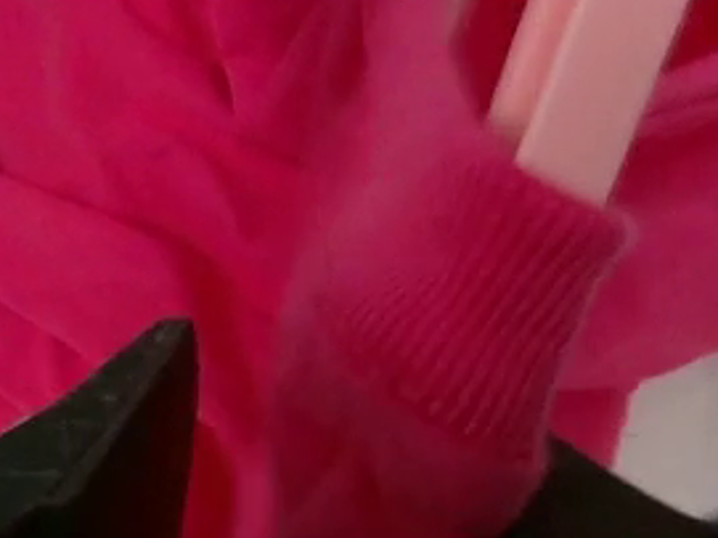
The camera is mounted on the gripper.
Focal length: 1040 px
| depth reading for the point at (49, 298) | 33.8 centimeters |
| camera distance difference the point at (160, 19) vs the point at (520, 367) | 22.1 centimeters |
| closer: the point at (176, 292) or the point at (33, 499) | the point at (33, 499) |
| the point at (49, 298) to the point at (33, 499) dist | 26.6 centimeters |
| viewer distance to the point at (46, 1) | 32.3 centimeters |
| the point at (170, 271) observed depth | 31.3 centimeters |
